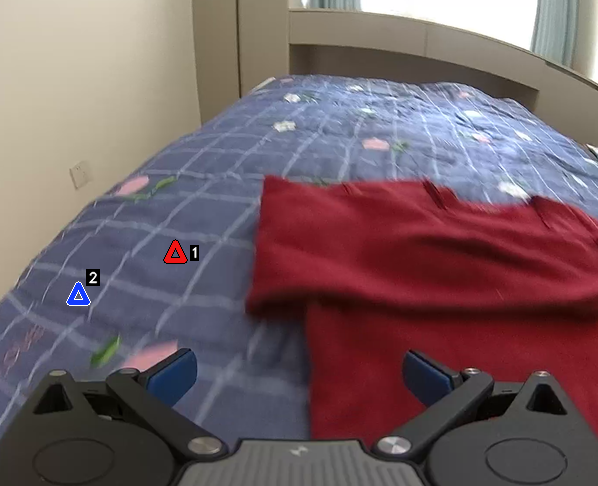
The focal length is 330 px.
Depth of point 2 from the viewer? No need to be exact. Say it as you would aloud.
Twenty-one centimetres.
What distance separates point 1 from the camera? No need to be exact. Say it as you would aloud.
Twenty-five centimetres.
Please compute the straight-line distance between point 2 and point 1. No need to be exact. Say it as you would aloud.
Nine centimetres.
